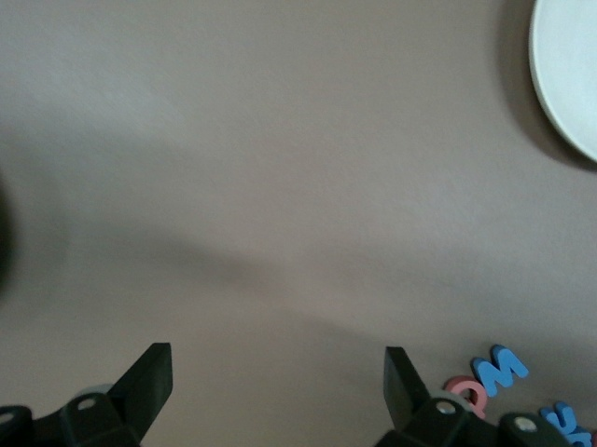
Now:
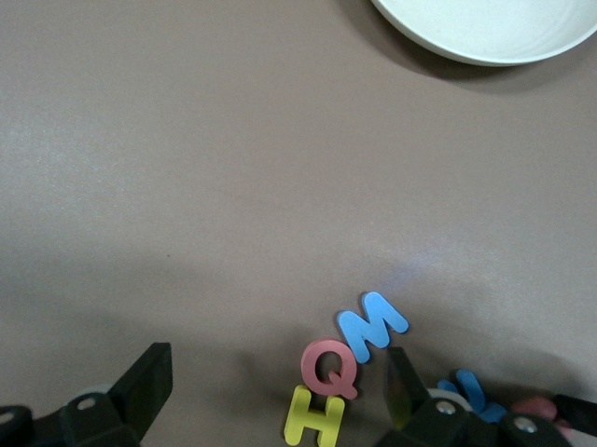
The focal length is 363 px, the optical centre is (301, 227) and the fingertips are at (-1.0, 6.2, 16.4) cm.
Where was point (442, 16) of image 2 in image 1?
out of view
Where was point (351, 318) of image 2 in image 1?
[486, 366]
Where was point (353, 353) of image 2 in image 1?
[485, 390]
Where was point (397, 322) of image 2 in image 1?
[520, 370]
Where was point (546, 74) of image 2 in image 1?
out of view
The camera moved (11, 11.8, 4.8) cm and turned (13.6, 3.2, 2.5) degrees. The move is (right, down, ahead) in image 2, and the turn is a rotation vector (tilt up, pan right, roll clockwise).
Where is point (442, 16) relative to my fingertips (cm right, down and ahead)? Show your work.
In image 1: out of view, so can't triangulate
Depth ≈ 25.0 cm
Right of the camera ≈ 9.9 cm
Down from the camera ≈ -14.8 cm
From the fingertips = (right, down, depth) − fingertips = (9.9, -14.8, 25.0) − (-1.0, 6.2, 16.4) = (10.9, -21.0, 8.6) cm
Would closing now pinch that exact spot? no
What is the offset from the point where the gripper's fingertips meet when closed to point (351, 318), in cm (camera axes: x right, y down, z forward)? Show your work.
In image 1: (486, 366)
Lens distortion: small
Without the rotation = (486, 366) rotated by (-13.6, -3.2, -2.5) degrees = (491, 462)
Shift in y = 462 − 318 = 144 px
Pixels from centre = 462 − 227 = 235 px
Depth = (focal length × move down − pixels from centre × move ahead) ÷ shift = (363 × 11.8 − 235 × 4.8) ÷ 144 = (4283.4 − 1128) ÷ 144 = 3155.4 ÷ 144 = 21.9 cm
Right of the camera = (x − centre x) × depth ÷ focal length = (351 − 301) × 21.9 ÷ 363 = 3.0 cm
Down from the camera = (y − centre y) × depth ÷ focal length = (318 − 227) × 21.9 ÷ 363 = 5.5 cm
From the fingertips = (right, down, depth) − fingertips = (3.0, 5.5, 21.9) − (-1.0, 6.2, 16.4) = (4.0, -0.7, 5.5) cm
Would closing now pinch that exact spot? no
